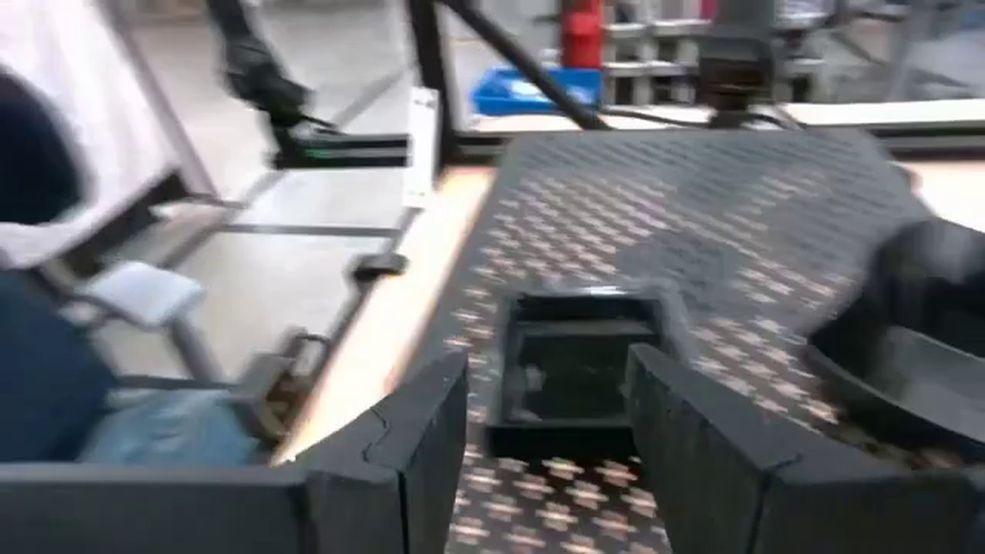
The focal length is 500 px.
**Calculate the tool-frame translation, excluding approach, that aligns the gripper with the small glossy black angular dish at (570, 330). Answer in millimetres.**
It's 15 millimetres right and 21 millimetres down.

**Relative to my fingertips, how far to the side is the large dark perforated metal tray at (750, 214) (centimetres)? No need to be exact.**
12 centimetres right or so.

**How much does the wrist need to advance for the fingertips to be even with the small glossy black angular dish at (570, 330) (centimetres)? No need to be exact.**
About 6 centimetres along the axis.

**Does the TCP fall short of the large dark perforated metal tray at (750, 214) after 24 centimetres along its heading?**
Nope

